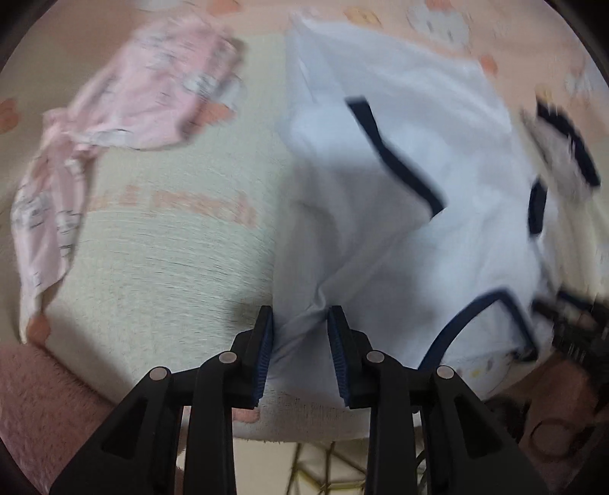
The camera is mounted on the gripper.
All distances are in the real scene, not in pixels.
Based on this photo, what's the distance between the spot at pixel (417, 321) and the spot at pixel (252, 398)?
It comes to 124 mm.
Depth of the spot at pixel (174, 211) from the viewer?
Depth: 158 mm.
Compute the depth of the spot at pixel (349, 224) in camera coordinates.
Maybe 151 mm.
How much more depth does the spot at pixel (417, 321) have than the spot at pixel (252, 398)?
It's 76 mm deeper.
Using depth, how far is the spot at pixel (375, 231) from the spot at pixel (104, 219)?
About 230 mm.
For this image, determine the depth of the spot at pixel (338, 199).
I'd estimate 154 mm.
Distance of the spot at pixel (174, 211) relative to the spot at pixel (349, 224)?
Somewhere around 129 mm.
